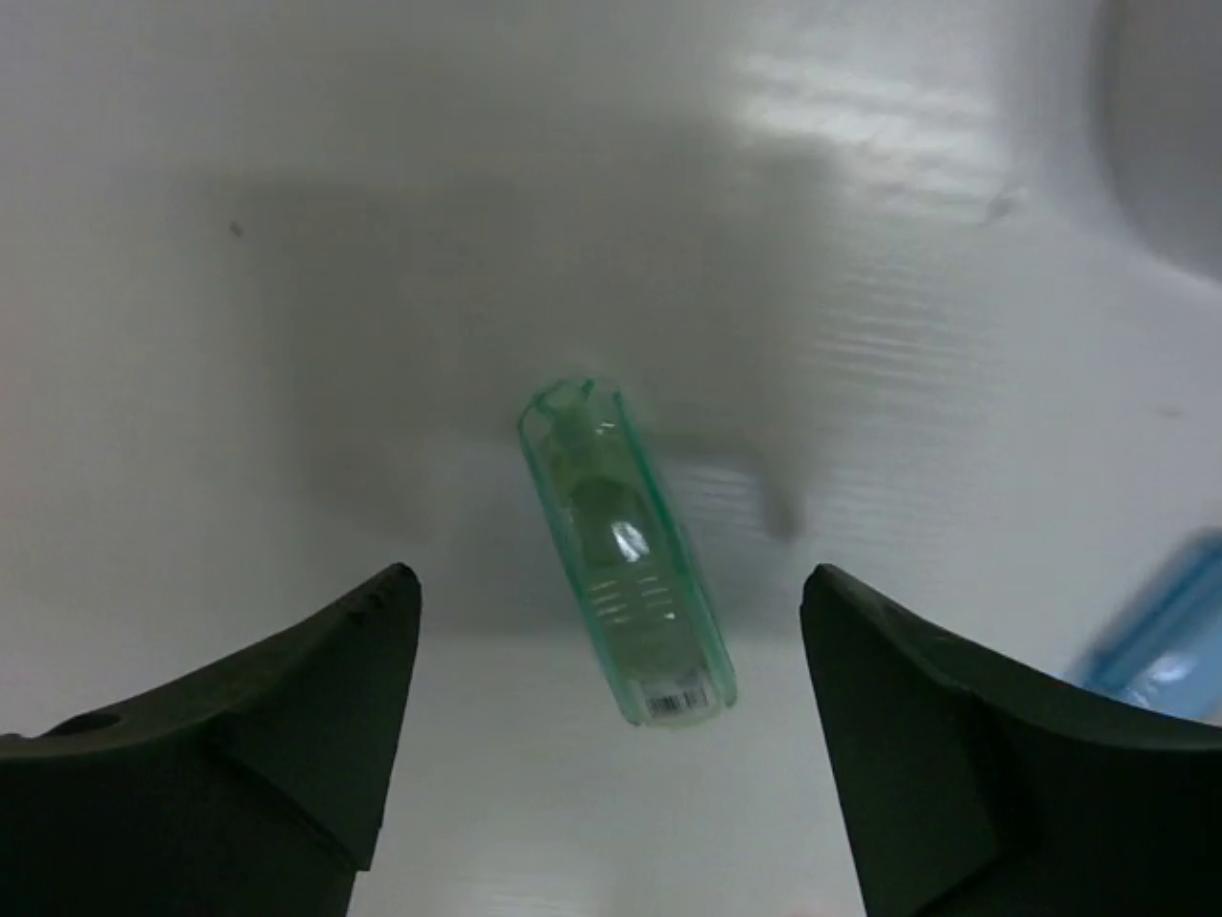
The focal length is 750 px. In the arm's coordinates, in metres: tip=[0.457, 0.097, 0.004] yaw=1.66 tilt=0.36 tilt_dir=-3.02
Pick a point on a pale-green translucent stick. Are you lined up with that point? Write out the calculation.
Pale-green translucent stick: at (625, 554)
Going straight down, the gripper lands at: (610, 581)
Error right in the image ≈ 0.004 m
Error up in the image ≈ 0.006 m
Image right, in the arm's axes = (cos(yaw), sin(yaw)) = (cos(1.66), sin(1.66)) = (-0.089, 0.996)
Image up, in the arm's axes = (-sin(yaw), cos(yaw)) = (-0.996, -0.089)
Move = error right × image right + error up × image up = 0.004 × (-0.089, 0.996) + 0.006 × (-0.996, -0.089) = (-0.006, 0.003) m
Goal = tip + move = (0.457, 0.097) + (-0.006, 0.003) = (0.451, 0.100) m
Length of the move = √((-0.006)² + 0.003²) = 0.007 m
Lined up (within 0.02 m)? 0.007 < 0.02, so yes
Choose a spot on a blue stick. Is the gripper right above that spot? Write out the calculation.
Blue stick: at (1165, 631)
Going straight down, the gripper lands at: (610, 581)
Error right in the image ≈ 0.118 m
Error up in the image ≈ -0.017 m
Image right, in the arm's axes = (cos(yaw), sin(yaw)) = (cos(1.66), sin(1.66)) = (-0.089, 0.996)
Image up, in the arm's axes = (-sin(yaw), cos(yaw)) = (-0.996, -0.089)
Move = error right × image right + error up × image up = 0.118 × (-0.089, 0.996) + (-0.017) × (-0.996, -0.089) = (0.006, 0.119) m
Goal = tip + move = (0.457, 0.097) + (0.006, 0.119) = (0.463, 0.216) m
Length of the move = √(0.006² + 0.119²) = 0.119 m
Lined up (within 0.02 m)? 0.119 ≥ 0.02, so no
